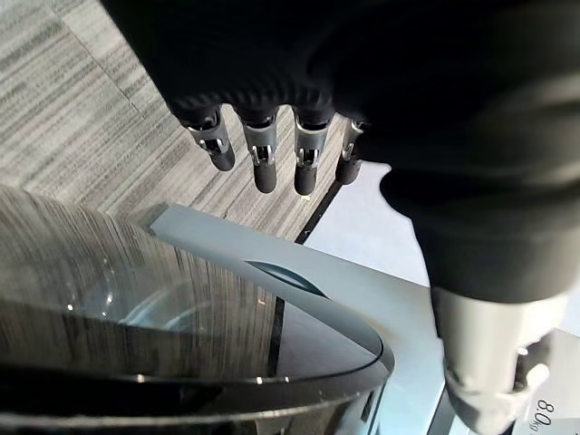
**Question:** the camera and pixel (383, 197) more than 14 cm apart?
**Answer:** no

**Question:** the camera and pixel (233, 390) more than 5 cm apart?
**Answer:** yes

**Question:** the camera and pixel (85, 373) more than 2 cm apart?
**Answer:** yes

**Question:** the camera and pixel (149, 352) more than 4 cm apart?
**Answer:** yes

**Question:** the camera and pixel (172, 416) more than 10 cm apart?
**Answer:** no

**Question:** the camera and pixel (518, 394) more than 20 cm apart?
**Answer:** no

